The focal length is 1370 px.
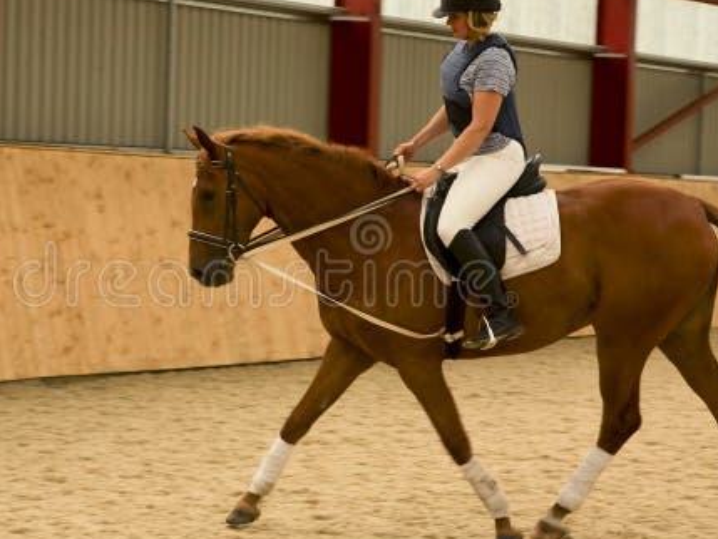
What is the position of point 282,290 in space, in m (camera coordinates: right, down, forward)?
(-0.67, 0.18, 11.87)

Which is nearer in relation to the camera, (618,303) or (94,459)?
(618,303)

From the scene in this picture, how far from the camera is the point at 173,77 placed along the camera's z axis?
1307 centimetres

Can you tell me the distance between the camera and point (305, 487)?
690 cm

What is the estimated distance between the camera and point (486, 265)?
18.7 feet

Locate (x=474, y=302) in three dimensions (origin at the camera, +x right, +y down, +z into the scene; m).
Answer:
(0.48, 0.14, 5.77)

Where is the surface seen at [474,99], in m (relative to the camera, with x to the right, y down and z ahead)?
(0.46, -0.69, 5.57)

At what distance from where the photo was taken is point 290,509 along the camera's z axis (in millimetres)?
6392

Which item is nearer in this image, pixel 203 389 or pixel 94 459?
pixel 94 459

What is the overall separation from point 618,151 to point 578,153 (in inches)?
19.9

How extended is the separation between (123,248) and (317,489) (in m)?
4.28

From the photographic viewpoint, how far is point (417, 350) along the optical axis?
226 inches

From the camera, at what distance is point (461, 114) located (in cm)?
584

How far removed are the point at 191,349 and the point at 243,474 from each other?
154 inches

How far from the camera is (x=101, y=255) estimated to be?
10.4 meters

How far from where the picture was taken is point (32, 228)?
9.98 meters

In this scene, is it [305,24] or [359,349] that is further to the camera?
[305,24]

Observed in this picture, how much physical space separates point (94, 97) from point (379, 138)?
361 cm

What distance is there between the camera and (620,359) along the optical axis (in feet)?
19.7

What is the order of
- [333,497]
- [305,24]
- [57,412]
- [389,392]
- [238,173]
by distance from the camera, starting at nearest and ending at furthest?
[238,173] → [333,497] → [57,412] → [389,392] → [305,24]

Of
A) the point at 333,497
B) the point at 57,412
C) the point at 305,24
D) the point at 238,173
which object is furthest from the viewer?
the point at 305,24

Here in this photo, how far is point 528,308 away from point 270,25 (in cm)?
856

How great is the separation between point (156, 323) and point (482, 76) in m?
5.71
